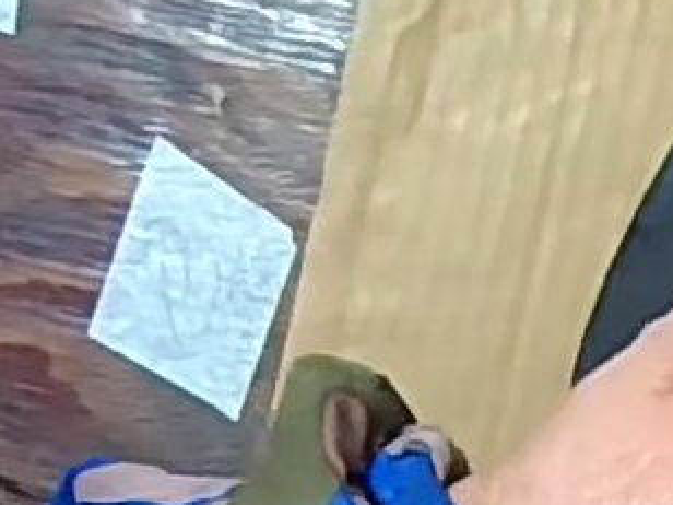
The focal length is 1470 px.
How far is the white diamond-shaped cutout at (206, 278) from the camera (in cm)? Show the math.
Opposite edges: (156, 137), (238, 420)
Real size ~ 8.2 cm
Apparent size = sqrt((238 - 156)**2 + (420 - 137)**2) = 295 px
Depth = focal length * real size / apparent size = 1470 * 8.2 / 295 = 40.9 cm
